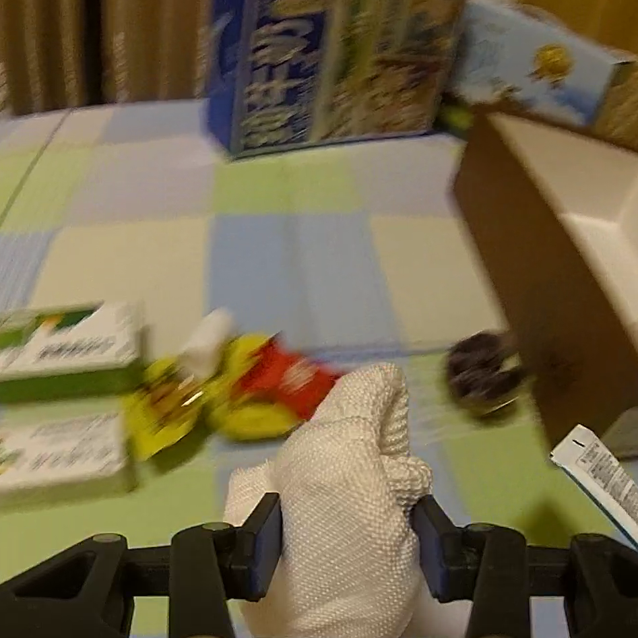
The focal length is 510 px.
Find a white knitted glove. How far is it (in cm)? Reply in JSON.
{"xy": [346, 477], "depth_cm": 12.9}
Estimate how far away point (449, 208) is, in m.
0.513
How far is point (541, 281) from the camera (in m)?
0.349
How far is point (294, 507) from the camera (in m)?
0.131
